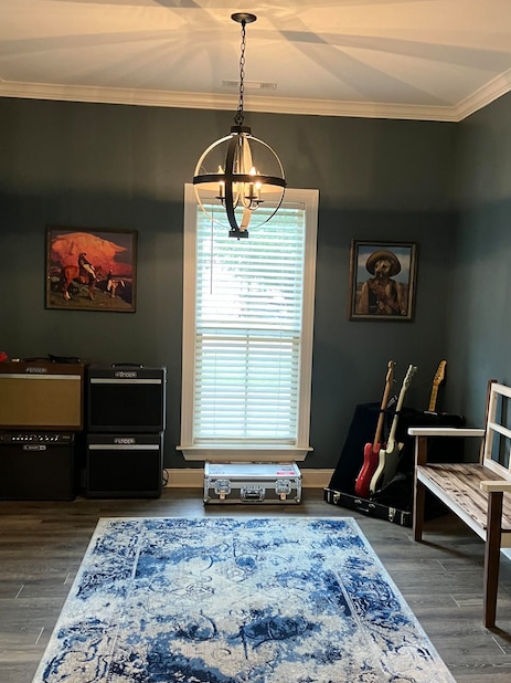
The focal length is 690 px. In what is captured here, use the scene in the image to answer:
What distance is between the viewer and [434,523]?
4412 millimetres

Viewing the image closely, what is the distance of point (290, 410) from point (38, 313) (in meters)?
1.92

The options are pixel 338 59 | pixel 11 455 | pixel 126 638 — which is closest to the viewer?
pixel 126 638

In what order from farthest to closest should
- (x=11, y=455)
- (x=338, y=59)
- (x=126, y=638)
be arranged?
(x=11, y=455), (x=338, y=59), (x=126, y=638)

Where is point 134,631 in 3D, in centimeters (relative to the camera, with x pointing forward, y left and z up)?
(297, 52, -124)

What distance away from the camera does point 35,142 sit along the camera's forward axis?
485cm

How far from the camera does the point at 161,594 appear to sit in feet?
10.9

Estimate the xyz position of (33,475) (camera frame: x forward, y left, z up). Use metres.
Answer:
(4.68, 1.48, -0.90)

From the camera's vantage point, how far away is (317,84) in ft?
14.5

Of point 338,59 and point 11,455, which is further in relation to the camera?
point 11,455

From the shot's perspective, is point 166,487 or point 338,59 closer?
point 338,59

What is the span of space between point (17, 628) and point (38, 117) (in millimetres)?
3336

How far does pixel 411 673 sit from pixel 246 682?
0.65m

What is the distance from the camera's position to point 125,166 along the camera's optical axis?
4.90m

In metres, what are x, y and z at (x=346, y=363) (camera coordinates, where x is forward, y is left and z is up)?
(5.09, -0.67, -0.16)

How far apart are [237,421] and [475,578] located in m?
2.09

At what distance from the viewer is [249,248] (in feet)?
16.3

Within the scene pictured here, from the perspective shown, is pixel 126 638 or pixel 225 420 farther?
pixel 225 420

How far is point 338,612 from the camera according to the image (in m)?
3.16

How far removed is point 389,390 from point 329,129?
1.90 m

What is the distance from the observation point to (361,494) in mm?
4644

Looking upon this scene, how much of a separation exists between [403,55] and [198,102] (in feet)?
5.18

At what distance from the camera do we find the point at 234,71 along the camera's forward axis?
4.24 meters
